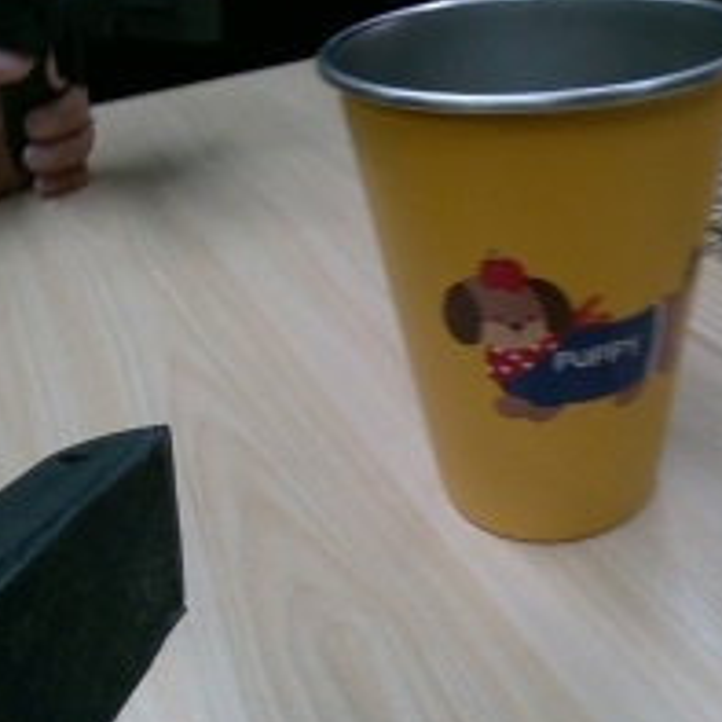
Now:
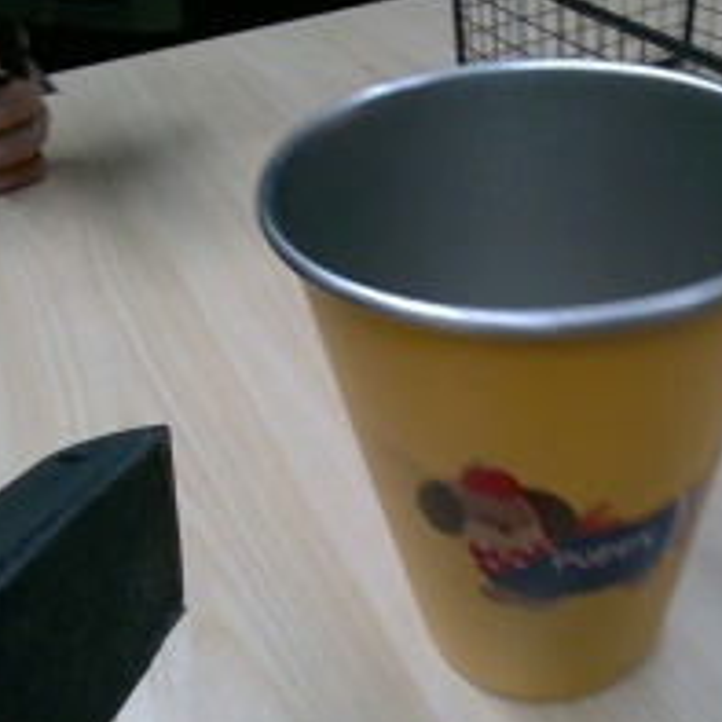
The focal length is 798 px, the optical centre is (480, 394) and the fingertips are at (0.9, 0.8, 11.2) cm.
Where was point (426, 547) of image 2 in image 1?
[448, 366]
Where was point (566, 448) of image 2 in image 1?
[562, 233]
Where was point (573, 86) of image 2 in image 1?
[559, 10]
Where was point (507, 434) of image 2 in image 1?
[516, 223]
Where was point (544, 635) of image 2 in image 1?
[550, 454]
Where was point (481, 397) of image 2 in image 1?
[494, 187]
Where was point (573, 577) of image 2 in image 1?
[572, 379]
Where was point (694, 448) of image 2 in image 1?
[667, 246]
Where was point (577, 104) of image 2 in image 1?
[564, 25]
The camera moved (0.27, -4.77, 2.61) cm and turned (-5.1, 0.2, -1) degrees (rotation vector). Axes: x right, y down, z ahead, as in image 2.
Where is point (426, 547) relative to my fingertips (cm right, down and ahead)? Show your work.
Same point in image 1: (448, 366)
Lens distortion: small
With the camera's turn undone = (448, 366) rotated by (5.1, -0.2, 1) degrees = (446, 294)
Shift in y = 294 - 547 = -253 px
Pixels from centre = 294 - 394 = -100 px
Depth = (focal length * move down - pixels from centre * move ahead) / shift = (798 * (-4.77) - (-100) * 2.61) / (-253) = (-3806.46 - (-261)) / (-253) = -3545.46 / (-253) = 14.0 cm
Right of the camera = (x - centre x) * depth / focal length = (426 - 480) * 14.0 / 798 = -0.9 cm
Down from the camera = (y - centre y) * depth / focal length = (547 - 394) * 14.0 / 798 = 2.7 cm
Offset = (right, down, depth) - fingertips = (-0.9, 2.7, 14.0) - (0.9, 0.8, 11.2) = (-1.8, 1.9, 2.8) cm
Between the fingers? no
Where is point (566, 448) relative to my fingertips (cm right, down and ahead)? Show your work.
Same point in image 1: (562, 233)
Lens distortion: small
With the camera's turn undone = (562, 233) rotated by (5.1, -0.2, 1) degrees = (564, 159)
Shift in y = 159 - 448 = -289 px
Pixels from centre = 159 - 394 = -235 px
Depth = (focal length * move down - pixels from centre * move ahead) / shift = (798 * (-4.77) - (-235) * 2.61) / (-289) = (-3806.46 - (-613.35)) / (-289) = -3193.11 / (-289) = 11.0 cm
Right of the camera = (x - centre x) * depth / focal length = (566 - 480) * 11.0 / 798 = 1.2 cm
Down from the camera = (y - centre y) * depth / focal length = (448 - 394) * 11.0 / 798 = 0.7 cm
Offset = (right, down, depth) - fingertips = (1.2, 0.7, 11.0) - (0.9, 0.8, 11.2) = (0.3, -0.1, -0.2) cm
Between the fingers? yes
